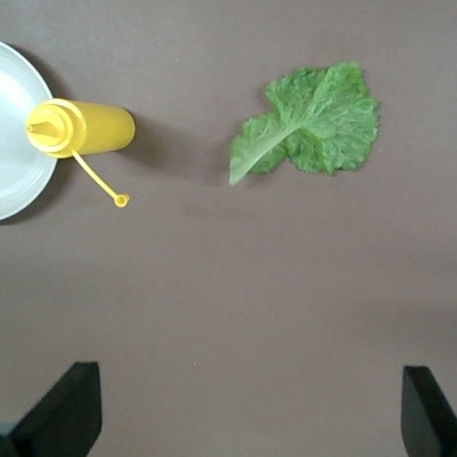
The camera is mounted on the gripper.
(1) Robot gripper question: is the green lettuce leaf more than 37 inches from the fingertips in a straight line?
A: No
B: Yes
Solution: A
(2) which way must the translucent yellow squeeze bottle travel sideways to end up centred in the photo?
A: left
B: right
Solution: B
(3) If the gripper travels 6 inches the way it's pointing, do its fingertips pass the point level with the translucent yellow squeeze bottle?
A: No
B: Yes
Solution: A
